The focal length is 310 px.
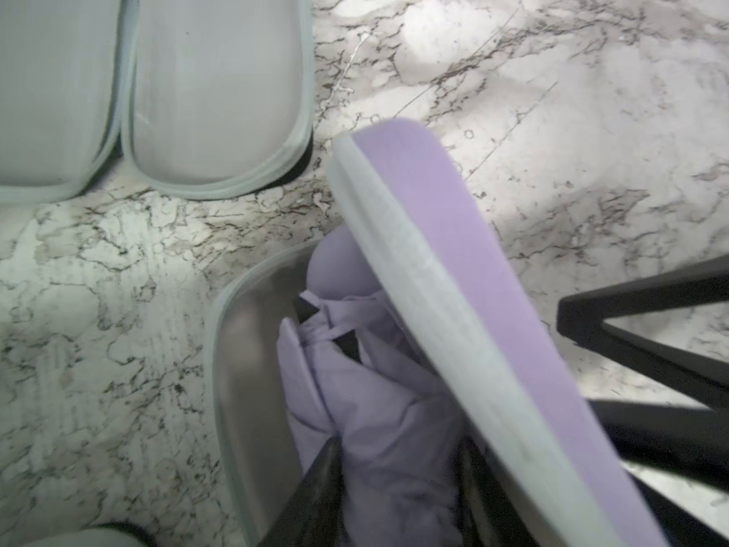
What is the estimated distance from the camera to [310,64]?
0.159 metres

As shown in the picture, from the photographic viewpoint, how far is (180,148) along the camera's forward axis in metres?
0.144

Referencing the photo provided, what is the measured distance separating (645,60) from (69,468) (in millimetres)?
364

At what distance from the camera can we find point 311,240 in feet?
0.473

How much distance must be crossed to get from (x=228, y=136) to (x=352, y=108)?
60 mm

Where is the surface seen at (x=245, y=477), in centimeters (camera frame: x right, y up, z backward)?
(-4.7, -7.6, -12.6)

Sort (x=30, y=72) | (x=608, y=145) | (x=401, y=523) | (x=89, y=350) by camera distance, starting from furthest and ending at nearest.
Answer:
(x=608, y=145)
(x=30, y=72)
(x=89, y=350)
(x=401, y=523)

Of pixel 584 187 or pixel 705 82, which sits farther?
pixel 705 82

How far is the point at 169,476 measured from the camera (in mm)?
124

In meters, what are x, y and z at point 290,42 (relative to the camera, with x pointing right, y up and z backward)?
(-0.036, 0.108, -0.159)

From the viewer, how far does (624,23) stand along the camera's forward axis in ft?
0.636

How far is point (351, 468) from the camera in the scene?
8.4 cm

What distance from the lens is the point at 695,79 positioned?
0.624ft

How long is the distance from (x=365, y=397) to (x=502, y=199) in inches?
4.87

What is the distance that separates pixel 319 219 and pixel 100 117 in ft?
0.338

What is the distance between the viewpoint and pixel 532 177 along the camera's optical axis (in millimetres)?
162

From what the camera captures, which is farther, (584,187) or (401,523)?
(584,187)

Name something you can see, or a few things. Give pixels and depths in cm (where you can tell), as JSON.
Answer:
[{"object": "lavender oblong zip sleeve", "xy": [444, 284]}, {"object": "lavender folded fabric umbrella", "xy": [373, 402], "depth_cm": 8.6}]
